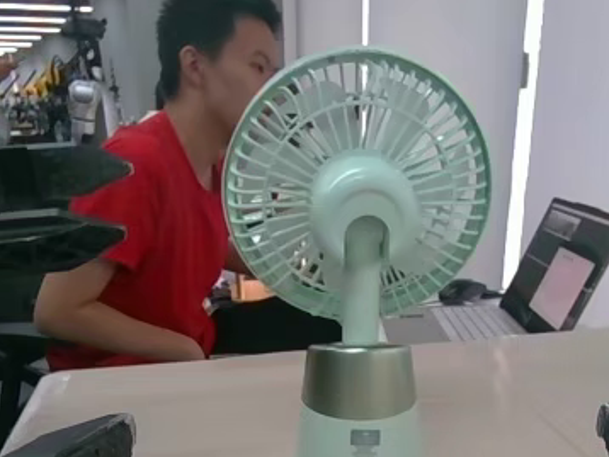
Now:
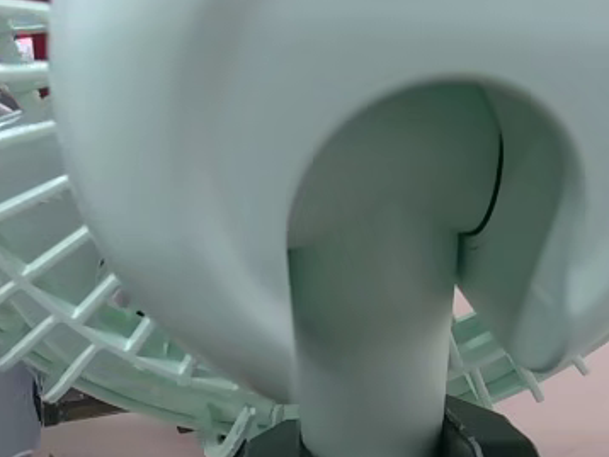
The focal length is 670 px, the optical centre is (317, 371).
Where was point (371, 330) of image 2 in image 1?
moved
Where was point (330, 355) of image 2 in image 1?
moved
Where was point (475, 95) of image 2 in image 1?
moved
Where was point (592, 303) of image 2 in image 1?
moved
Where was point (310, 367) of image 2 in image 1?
moved
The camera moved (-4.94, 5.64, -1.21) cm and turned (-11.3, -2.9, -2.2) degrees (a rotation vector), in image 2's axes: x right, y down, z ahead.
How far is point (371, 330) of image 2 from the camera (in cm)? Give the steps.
In image 1: it moved, so can't triangulate
Estimated depth ≈ 6.8 cm
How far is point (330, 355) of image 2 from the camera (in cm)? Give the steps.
In image 1: it moved, so can't triangulate
Estimated depth ≈ 7.1 cm
